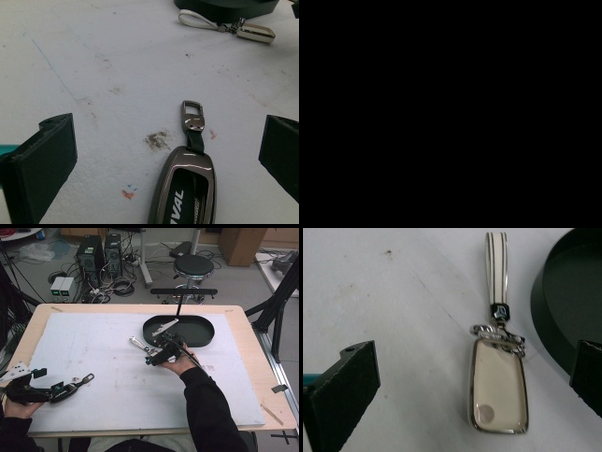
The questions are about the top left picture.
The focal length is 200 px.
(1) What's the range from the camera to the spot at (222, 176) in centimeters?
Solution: 16.9 cm.
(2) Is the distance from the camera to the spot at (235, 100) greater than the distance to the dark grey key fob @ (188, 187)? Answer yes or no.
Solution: Yes.
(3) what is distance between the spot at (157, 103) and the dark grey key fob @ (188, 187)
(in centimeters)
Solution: 9.4 cm.
